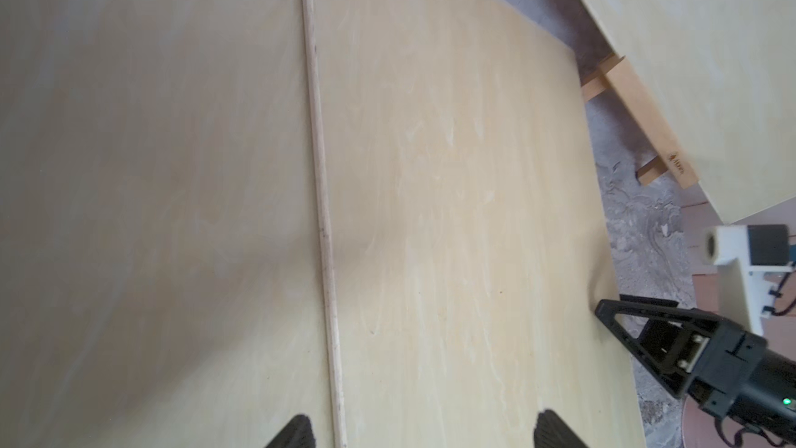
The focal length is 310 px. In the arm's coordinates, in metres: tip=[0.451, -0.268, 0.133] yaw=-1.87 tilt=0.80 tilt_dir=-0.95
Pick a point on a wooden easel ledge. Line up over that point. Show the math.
Wooden easel ledge: pixel (643, 114)
Where the gripper would land: (362, 383)
Gap right in the image: about 0.303 m
Gap up in the image: about 0.213 m
Image right, in the arm's axes = (cos(yaw), sin(yaw)) = (cos(-1.87), sin(-1.87)) = (-0.295, -0.956)
Image up, in the arm's axes = (-sin(yaw), cos(yaw)) = (0.956, -0.295)
Move = gap right * image right + gap up * image up = 0.303 * (-0.295, -0.956) + 0.213 * (0.956, -0.295) = (0.114, -0.353) m
New position = tip + move = (0.451, -0.268) + (0.114, -0.353) = (0.565, -0.621) m
Distance to move = sqrt(0.114^2 + (-0.353)^2) = 0.371 m
Lined up to begin with (within 0.02 m)? 0.371 >= 0.02, so no
